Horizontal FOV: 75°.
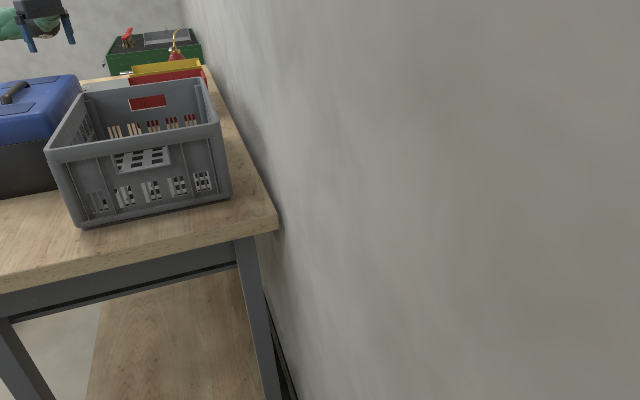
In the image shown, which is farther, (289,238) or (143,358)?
(143,358)

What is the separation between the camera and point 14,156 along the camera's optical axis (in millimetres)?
893

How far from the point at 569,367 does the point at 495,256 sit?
5.5 centimetres

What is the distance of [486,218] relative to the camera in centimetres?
20.4

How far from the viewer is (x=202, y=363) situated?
1.31 metres

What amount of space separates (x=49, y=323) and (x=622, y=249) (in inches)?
86.96

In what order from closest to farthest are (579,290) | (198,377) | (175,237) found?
(579,290)
(175,237)
(198,377)

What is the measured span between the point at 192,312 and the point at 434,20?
148.4 centimetres

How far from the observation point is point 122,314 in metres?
1.52

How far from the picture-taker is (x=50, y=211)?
2.869ft

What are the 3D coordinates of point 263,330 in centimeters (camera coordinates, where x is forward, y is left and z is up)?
(100.9, 13.6, -31.3)

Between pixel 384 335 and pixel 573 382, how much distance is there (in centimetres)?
22.5

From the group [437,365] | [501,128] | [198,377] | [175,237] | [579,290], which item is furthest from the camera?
[198,377]

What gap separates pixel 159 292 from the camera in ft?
5.29

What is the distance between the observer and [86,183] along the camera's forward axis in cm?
75.6

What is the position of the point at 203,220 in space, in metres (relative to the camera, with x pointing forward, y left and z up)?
(0.807, 0.224, -0.039)

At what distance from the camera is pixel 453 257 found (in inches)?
9.48

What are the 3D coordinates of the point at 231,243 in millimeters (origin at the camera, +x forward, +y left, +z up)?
(878, 185, -91)

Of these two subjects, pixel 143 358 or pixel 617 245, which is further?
pixel 143 358

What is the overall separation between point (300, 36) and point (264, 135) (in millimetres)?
392

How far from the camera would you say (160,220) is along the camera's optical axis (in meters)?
0.82

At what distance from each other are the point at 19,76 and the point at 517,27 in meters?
5.62

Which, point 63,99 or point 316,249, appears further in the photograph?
point 63,99
